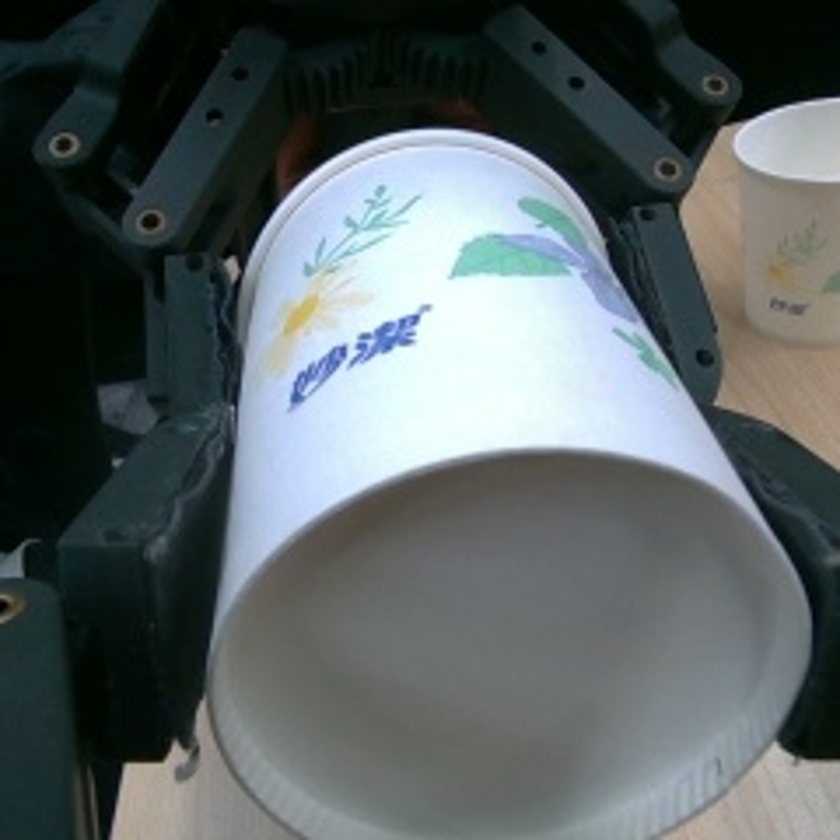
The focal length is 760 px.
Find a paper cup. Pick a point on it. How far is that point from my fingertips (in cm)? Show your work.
Where the fingertips would meet: at (454, 464), depth ≈ 11.2 cm
Paper cup: at (512, 645), depth ≈ 6.8 cm
Forward = object depth - fingertip depth = 6.8 - 11.2 = -4.4 cm
Right of the fingertips ≈ 0.2 cm
Down from the fingertips ≈ 1.4 cm
Straight-line distance = sqrt(forward^2 + right^2 + down^2) = sqrt((-4.4)^2 + 0.2^2 + 1.4^2) = 4.6 cm
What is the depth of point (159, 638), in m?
0.066
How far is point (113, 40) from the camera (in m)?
0.138
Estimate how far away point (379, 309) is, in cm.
7.6
